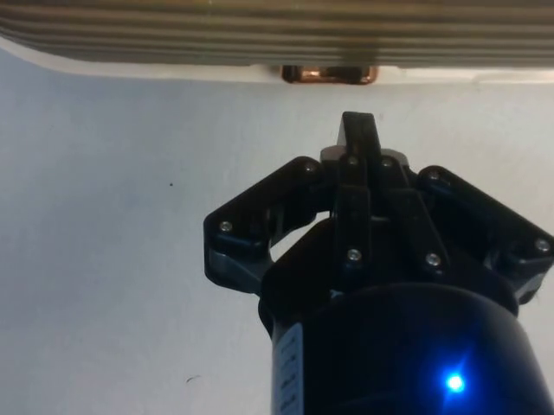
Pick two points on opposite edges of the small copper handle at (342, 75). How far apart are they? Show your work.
Real size ≈ 6.9 cm
Edges: (281, 75), (376, 75)
Size in pixels = 376 - 281 = 95 px
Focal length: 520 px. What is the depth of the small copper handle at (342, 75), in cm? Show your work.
Depth = focal length * real size / size in pixels = 520 * 6.9 / 95 = 37.8 cm
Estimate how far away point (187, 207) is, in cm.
44.6
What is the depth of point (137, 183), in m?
0.432
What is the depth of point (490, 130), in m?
0.427
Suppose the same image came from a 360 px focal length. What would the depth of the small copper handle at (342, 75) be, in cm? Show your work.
Depth = focal length * real size / size in pixels = 360 * 6.9 / 95 = 26.1 cm
